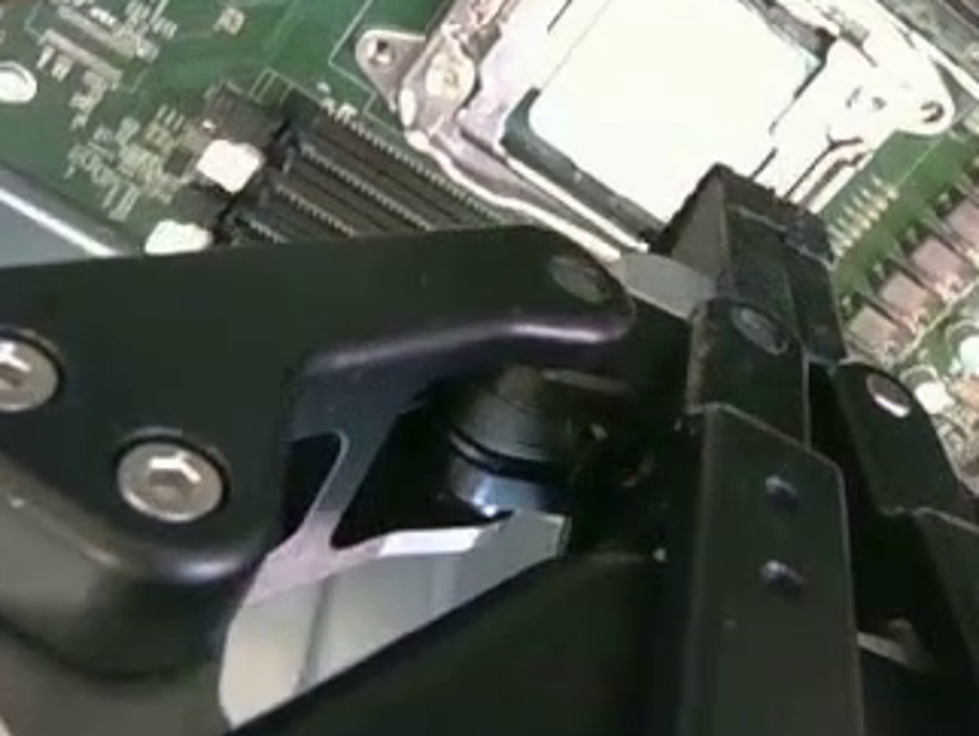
Suppose a toy car drives from the square processor socket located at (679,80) straight to the photo's right side. Does it have to cross the middle of the photo?
no
Suppose the square processor socket gets bumped rightward in the photo. Does that move it toward the centre?
no
